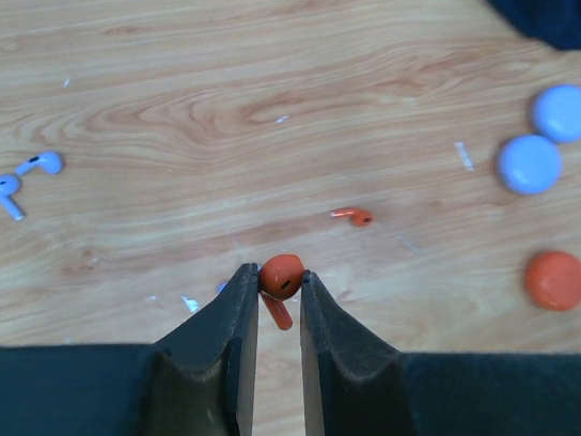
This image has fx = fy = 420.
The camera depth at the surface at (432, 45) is 35.8 cm.
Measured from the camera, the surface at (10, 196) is 29.6 cm away.
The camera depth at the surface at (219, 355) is 7.2 cm.
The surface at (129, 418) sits 3.2 cm from the camera.
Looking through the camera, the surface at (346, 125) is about 34.0 cm away.
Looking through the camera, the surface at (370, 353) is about 7.6 cm away.
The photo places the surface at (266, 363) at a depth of 31.5 cm.
